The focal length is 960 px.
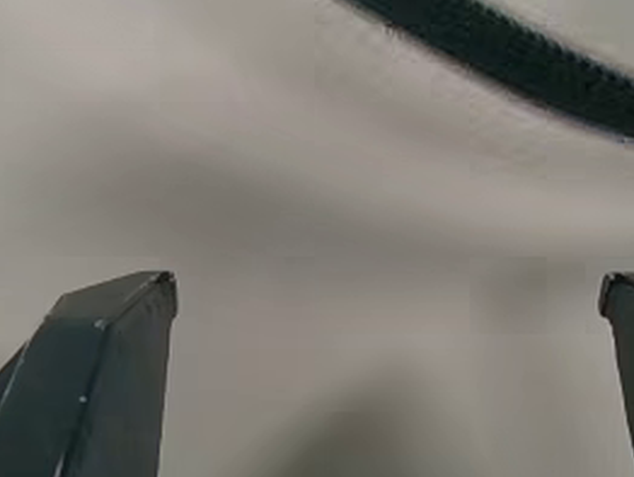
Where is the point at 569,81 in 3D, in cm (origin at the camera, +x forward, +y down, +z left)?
(9.5, -1.6, -2.5)

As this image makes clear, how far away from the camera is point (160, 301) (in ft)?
0.33

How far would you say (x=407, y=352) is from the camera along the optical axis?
120 mm

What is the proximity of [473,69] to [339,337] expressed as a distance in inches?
1.53

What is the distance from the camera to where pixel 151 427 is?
0.297 feet

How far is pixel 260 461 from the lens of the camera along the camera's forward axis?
0.367 feet

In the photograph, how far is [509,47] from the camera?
9.9 cm

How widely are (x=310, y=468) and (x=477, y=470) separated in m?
0.02

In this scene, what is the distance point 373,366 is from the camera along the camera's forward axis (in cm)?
11.9

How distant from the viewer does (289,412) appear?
0.378 ft

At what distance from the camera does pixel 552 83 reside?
3.79 inches

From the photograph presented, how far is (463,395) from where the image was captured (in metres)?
0.12

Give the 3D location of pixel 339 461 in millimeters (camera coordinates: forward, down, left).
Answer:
(112, 26, -3)

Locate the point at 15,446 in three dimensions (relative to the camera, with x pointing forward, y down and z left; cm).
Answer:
(6.7, 1.5, 2.1)
